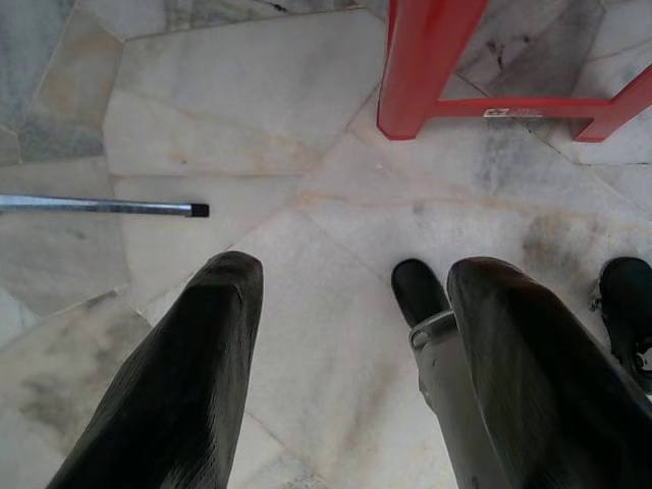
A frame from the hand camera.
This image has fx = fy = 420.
Prompt: Which is nearer in depth, the point at <88, 374> or the red stool at pixel <423, 61>?
Response: The red stool at pixel <423, 61>.

Prompt: Which is nearer in depth, the marble floor at pixel <307, 153> or the thin metal rod at pixel <97, 207>?
Response: The thin metal rod.

Prompt: Which is nearer in depth, the point at <521, 42> or the point at <46, 90>?
Response: The point at <521, 42>.

Prompt: The point at <301, 414> — depth?
Response: Approximately 68 cm.

Prompt: For the log: distance between the thin metal rod at pixel <97, 207> and the red stool at pixel <423, 61>?
Response: Approximately 45 cm.

Prompt: So how far away from us is the point at <122, 32> in this picture?
Response: Approximately 71 cm.

